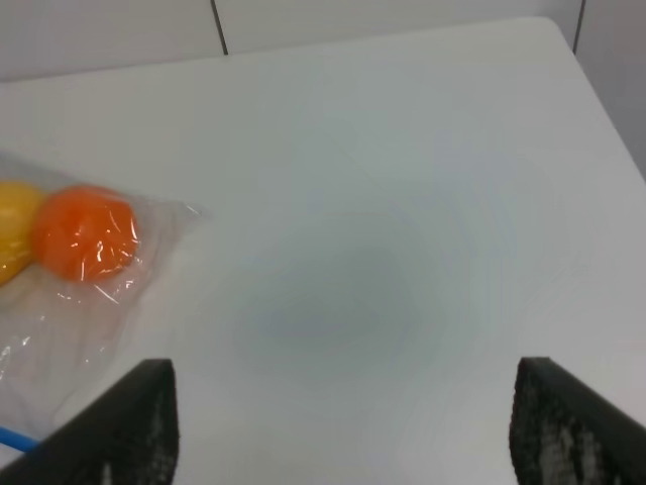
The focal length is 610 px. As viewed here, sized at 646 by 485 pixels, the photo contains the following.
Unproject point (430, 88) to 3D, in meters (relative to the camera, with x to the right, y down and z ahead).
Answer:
(0.109, -0.156, 0.605)

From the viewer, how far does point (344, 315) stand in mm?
440

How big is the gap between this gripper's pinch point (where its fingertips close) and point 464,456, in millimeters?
277

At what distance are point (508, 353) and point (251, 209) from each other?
0.783ft

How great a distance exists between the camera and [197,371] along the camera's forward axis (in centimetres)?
42.3

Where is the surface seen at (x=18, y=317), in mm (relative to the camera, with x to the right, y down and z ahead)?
(-232, 55, 472)

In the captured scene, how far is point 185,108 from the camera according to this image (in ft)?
2.052

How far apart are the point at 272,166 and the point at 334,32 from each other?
8.54 inches

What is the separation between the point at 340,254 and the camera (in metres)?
0.478

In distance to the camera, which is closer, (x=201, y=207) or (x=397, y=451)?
(x=397, y=451)

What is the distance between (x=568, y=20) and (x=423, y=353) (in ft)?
1.529

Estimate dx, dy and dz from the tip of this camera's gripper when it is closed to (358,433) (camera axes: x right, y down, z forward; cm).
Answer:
(1.9, 8.7, 26.3)

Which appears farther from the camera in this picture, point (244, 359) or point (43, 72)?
point (43, 72)

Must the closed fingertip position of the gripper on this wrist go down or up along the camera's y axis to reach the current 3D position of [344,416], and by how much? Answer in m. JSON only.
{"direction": "down", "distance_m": 0.078}

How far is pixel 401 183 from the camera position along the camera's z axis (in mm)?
523

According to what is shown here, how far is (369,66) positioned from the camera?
642 mm

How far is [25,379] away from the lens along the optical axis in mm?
437

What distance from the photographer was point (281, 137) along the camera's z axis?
1.902 ft

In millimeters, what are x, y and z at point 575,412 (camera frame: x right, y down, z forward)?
(39, 25, 93)

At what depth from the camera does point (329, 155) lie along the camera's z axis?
1.826 ft

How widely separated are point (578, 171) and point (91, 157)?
17.46 inches

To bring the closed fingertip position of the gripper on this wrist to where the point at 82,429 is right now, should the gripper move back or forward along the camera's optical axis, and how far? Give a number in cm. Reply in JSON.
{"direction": "back", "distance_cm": 3.0}

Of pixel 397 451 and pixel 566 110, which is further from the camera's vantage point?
pixel 566 110

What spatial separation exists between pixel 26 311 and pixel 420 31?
0.486 metres

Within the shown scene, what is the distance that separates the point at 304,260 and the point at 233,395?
0.122 m
